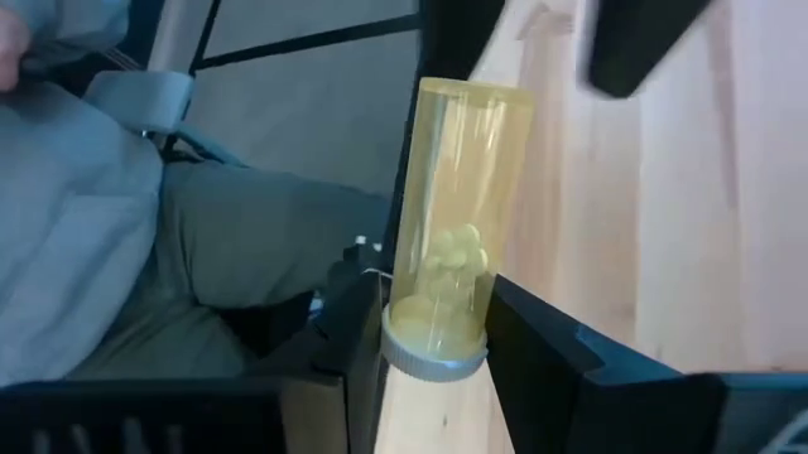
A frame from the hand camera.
The Euclidean distance from the gripper fingertips to the cap @ 436,331 is 1.9 centimetres.
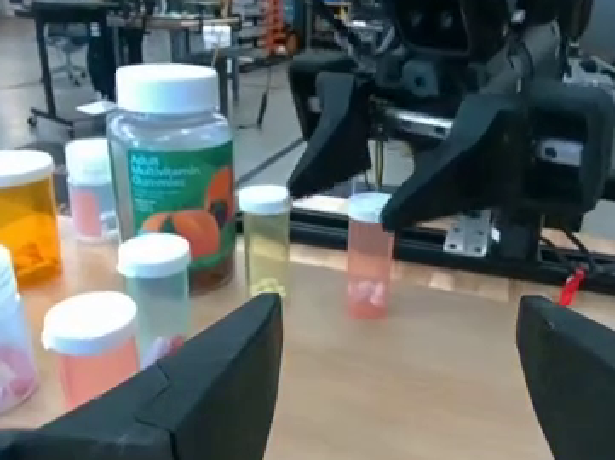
The Euclidean distance from the gripper fingertips to the green label @ 172,167 is 18.9 centimetres.
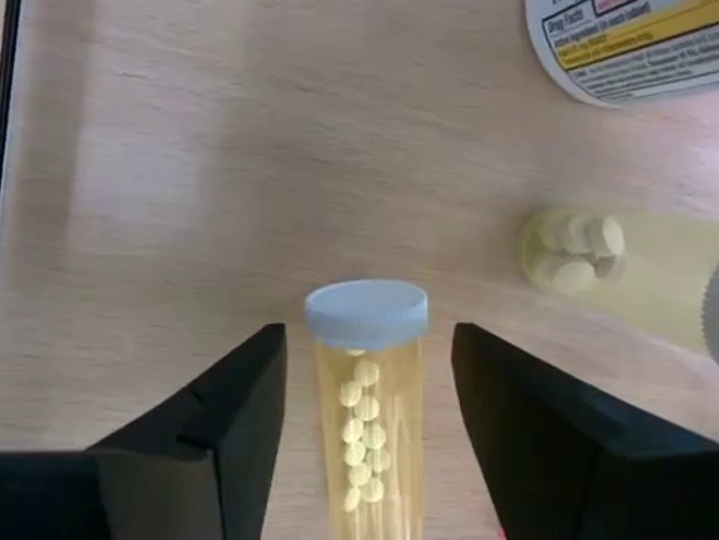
The Euclidean distance from the gripper fingertips to the yellow-pill bottle @ 366,420 is 1.8 centimetres.
